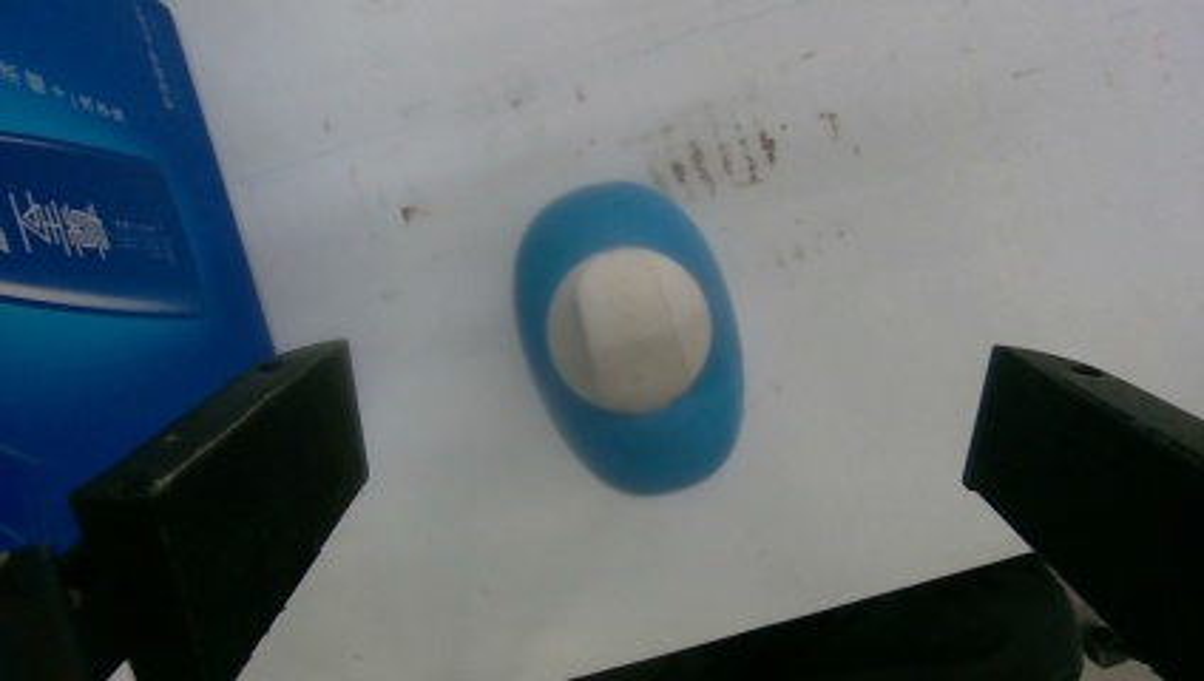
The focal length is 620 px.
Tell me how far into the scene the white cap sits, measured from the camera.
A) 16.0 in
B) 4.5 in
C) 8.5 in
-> B)
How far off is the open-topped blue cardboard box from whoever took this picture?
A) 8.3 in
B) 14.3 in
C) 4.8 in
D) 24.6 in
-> A)
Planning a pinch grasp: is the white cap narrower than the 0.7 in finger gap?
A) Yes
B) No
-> B)
